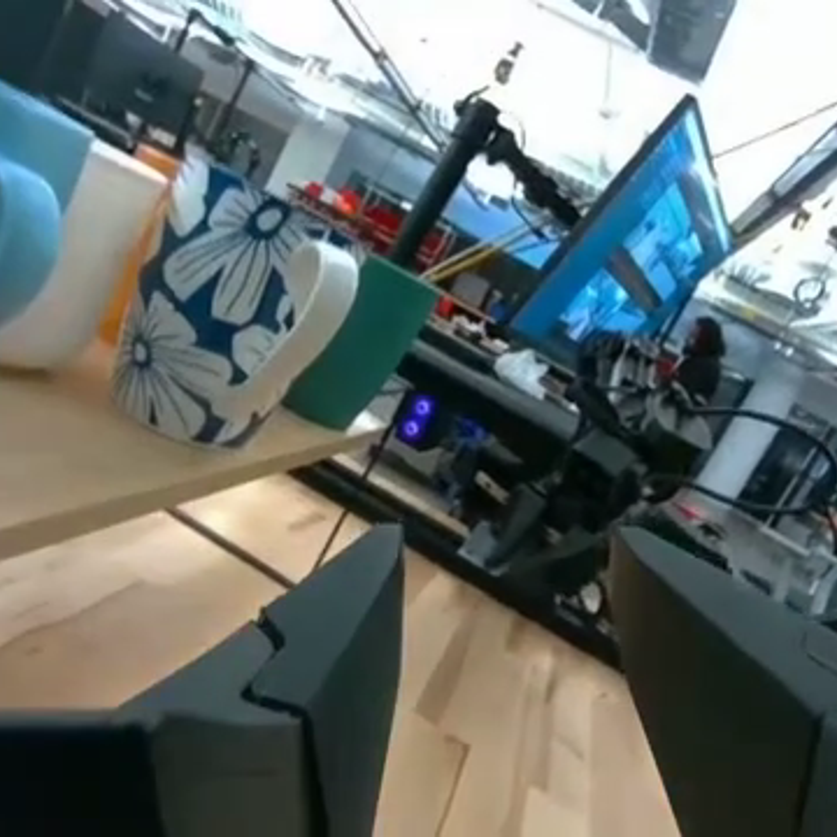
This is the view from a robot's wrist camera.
Under 300 millimetres from my fingertips to the floral mug?
Answer: yes
In which lateral direction, left or right, does the teal-green cup sit relative to the gripper?
Answer: left
Going 700 millimetres along the direction the fingers point: short of the teal-green cup still?
Answer: no
